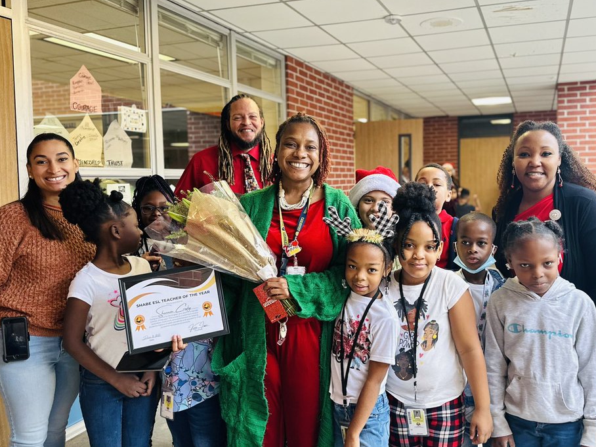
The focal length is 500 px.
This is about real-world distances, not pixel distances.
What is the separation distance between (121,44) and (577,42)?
4.03 m

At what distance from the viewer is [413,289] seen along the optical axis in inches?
66.6

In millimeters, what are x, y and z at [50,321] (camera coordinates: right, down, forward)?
(-904, 356, 1935)

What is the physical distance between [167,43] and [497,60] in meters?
3.53

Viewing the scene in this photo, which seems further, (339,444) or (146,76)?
(146,76)

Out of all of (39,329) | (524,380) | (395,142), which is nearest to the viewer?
(524,380)

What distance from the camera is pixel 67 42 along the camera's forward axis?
3156mm

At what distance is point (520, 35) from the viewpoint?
4.35 m

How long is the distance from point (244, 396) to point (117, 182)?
7.19 ft

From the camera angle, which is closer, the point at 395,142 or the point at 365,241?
the point at 365,241

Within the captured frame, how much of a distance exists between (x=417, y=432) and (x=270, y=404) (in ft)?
1.69

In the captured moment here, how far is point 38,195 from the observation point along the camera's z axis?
1993mm

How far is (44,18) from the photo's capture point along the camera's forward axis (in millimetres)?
2949

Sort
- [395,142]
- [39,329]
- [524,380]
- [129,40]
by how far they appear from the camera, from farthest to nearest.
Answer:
[395,142] → [129,40] → [39,329] → [524,380]

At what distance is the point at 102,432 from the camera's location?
1889mm

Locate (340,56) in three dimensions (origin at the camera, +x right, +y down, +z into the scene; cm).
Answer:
(45, -174, 514)

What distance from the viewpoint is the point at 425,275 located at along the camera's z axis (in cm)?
168

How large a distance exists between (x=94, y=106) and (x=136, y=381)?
6.73 feet

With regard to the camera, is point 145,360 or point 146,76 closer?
point 145,360

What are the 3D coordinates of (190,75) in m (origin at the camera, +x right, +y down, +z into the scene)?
(-0.87, -1.21, 4.13)

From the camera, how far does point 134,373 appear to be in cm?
188

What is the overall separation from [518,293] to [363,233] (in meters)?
0.55

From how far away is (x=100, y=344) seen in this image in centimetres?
179
